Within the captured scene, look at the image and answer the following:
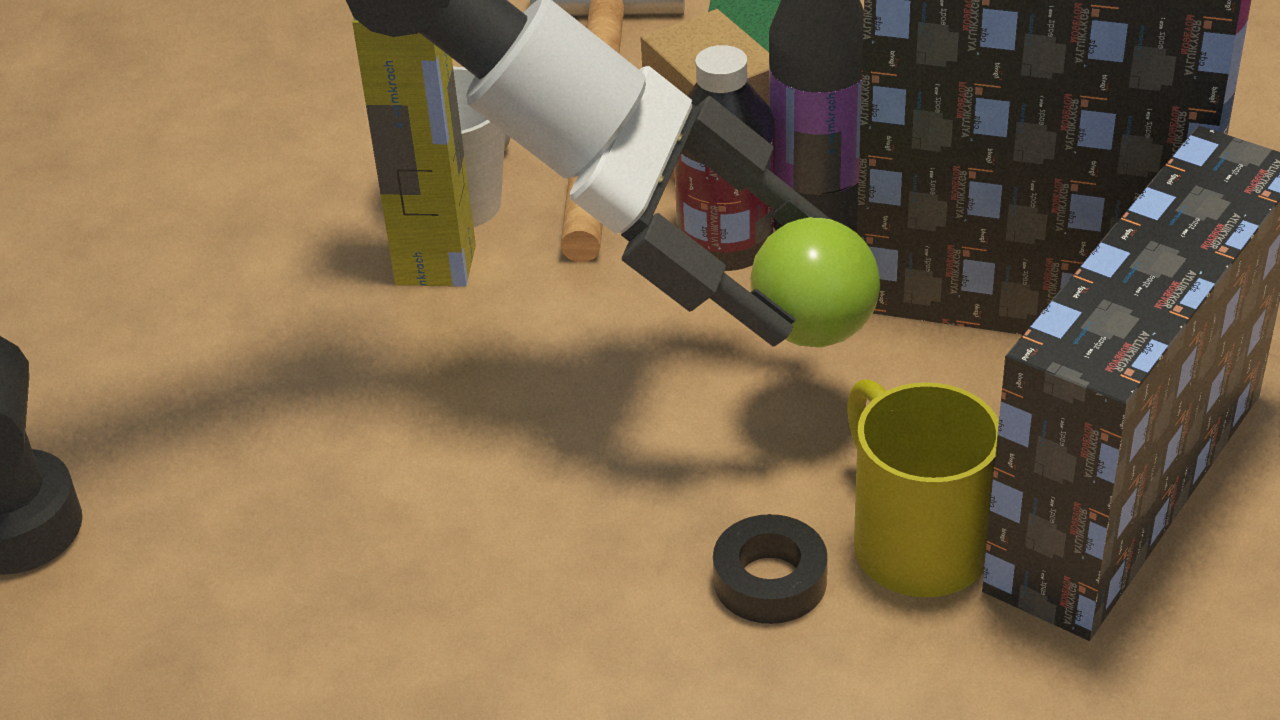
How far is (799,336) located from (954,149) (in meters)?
0.145

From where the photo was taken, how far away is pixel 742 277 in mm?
1256

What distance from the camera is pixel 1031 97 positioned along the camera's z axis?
3.588ft

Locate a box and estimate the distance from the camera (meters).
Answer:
(1134, 382), 0.929 meters

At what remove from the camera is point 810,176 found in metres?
1.240

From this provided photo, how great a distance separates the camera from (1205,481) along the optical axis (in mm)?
1110

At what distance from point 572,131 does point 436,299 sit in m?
0.254

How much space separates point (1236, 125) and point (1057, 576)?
18.20 inches

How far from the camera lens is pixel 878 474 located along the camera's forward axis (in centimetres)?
101.5

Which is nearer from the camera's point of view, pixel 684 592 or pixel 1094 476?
pixel 1094 476

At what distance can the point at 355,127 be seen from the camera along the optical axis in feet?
4.570

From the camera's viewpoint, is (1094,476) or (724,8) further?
(724,8)

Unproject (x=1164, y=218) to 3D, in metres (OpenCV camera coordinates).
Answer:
(0.260, -0.070, 1.016)

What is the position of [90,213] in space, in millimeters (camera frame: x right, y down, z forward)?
(-358, -96, 1335)

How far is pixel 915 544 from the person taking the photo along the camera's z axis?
1.032 meters

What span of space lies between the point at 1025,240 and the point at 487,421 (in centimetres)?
32.2

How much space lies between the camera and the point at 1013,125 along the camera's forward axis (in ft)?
3.637

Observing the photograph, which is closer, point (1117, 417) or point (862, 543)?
point (1117, 417)
